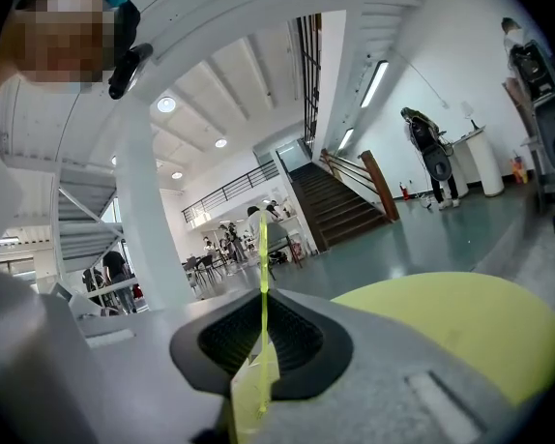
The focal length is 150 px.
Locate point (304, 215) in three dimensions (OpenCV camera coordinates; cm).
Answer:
(42.9, -10.8, 233.0)

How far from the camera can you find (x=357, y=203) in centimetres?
278.6

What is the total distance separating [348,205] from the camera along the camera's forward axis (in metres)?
2.850

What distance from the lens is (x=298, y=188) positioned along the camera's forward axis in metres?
2.328

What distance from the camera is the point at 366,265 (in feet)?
4.308

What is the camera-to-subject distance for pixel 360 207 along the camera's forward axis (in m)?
2.659

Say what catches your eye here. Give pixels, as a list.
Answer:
- star stick (265,264)

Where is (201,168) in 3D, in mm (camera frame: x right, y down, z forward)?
(-4004, -2824, 6850)

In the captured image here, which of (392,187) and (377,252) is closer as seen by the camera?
(377,252)

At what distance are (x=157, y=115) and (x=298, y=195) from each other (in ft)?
19.600

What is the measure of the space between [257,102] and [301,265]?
7023 mm

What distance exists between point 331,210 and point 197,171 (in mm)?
7090

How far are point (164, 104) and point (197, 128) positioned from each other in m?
2.779

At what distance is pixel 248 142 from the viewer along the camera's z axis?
6.453m

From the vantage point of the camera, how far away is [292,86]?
4981 millimetres

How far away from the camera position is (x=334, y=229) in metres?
2.571

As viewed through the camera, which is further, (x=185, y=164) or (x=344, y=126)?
(x=185, y=164)

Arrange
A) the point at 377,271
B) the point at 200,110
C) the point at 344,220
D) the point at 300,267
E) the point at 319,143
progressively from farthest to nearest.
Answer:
the point at 200,110, the point at 319,143, the point at 344,220, the point at 300,267, the point at 377,271
